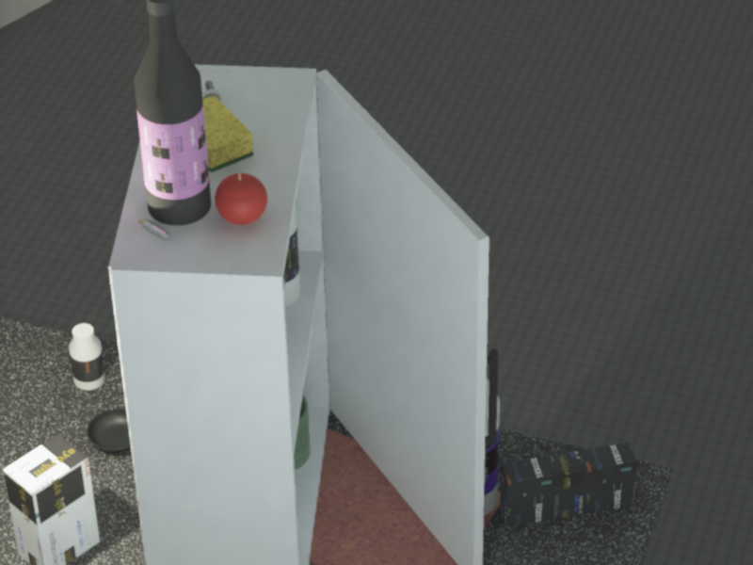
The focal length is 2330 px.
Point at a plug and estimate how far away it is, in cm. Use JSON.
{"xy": [155, 230], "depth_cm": 272.3}
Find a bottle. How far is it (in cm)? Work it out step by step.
Location: (87, 358)
Opposite edges: (70, 359), (102, 354)
Size in the image = sqrt((102 - 70)^2 + (359 - 354)^2) = 32 px
Real size ≈ 4.6 cm
Depth = focal length * real size / size in the image = 2330 * 4.6 / 32 = 334.9 cm
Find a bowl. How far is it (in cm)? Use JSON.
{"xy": [109, 431], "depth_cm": 333.9}
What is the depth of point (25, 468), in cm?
306.1
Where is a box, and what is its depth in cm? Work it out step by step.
Location: (52, 504)
Opposite edges: (11, 508), (92, 494)
Size in the image = sqrt((92 - 11)^2 + (508 - 494)^2) = 82 px
Real size ≈ 10.9 cm
Depth = focal length * real size / size in the image = 2330 * 10.9 / 82 = 309.7 cm
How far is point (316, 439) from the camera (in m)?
3.31
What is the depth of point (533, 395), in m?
4.65
